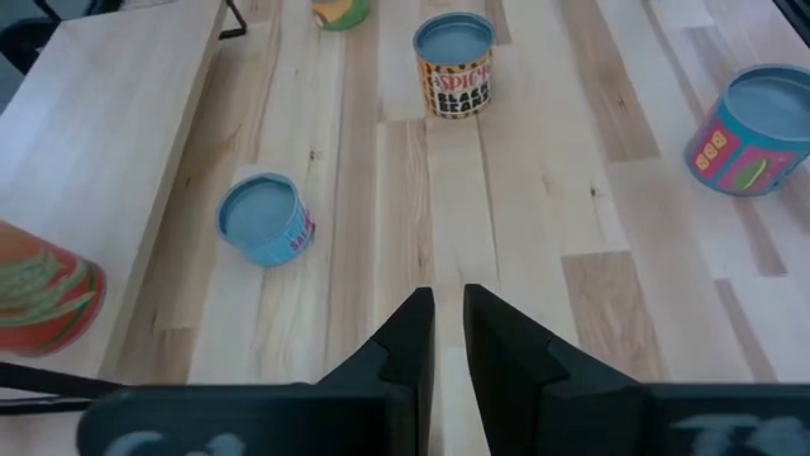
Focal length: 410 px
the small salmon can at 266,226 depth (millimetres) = 307
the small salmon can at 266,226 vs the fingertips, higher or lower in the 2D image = higher
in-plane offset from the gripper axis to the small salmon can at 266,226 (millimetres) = 118 left, 45 down
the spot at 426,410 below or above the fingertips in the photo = below
